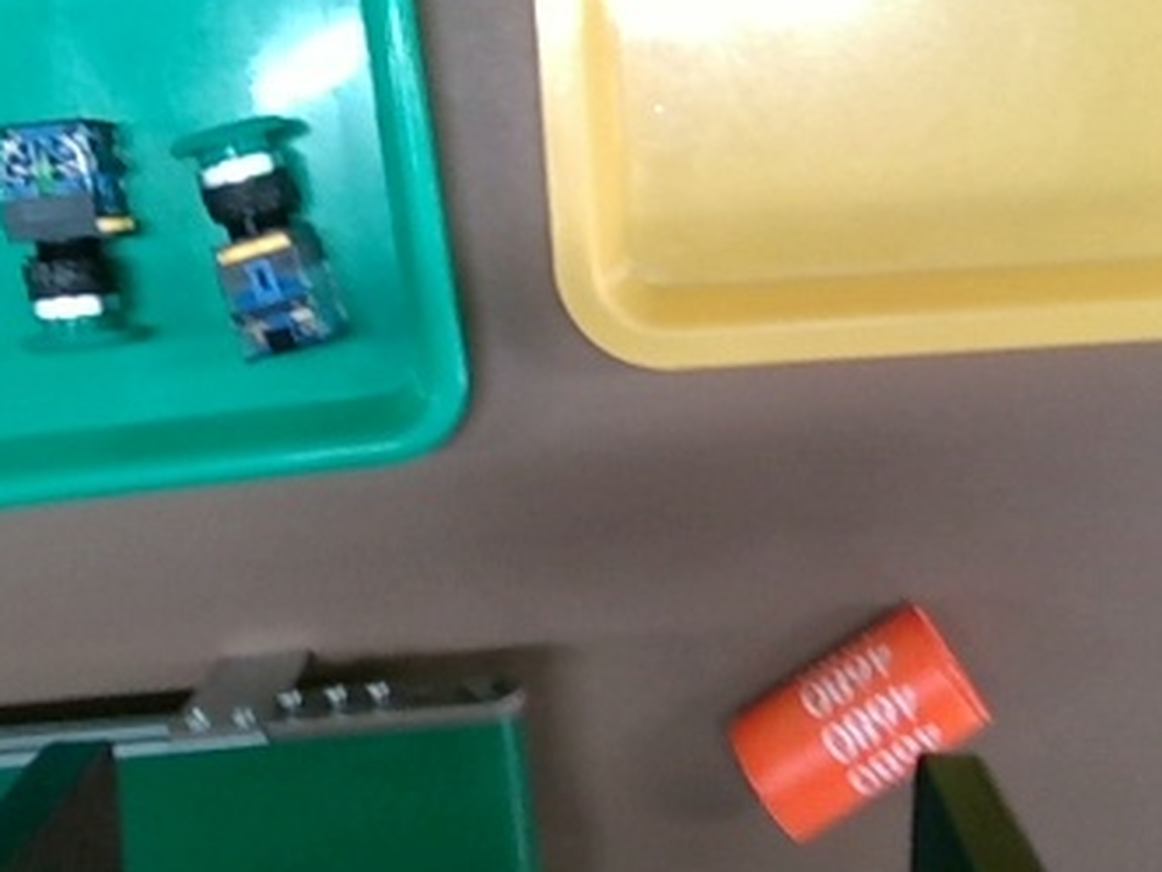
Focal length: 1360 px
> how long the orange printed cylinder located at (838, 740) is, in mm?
roughly 82 mm
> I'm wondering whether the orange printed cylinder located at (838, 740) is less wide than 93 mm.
yes
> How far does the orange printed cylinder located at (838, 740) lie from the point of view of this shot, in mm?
roughly 462 mm
